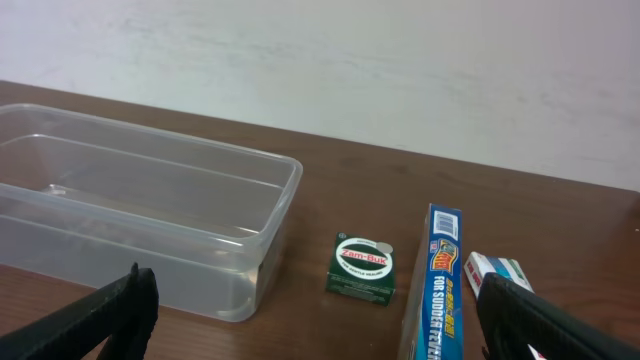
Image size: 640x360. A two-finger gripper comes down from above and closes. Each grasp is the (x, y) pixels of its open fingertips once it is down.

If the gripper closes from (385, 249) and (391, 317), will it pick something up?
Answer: Yes

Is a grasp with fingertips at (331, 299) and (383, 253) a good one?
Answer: Yes

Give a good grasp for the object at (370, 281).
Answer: [[319, 262], [399, 282]]

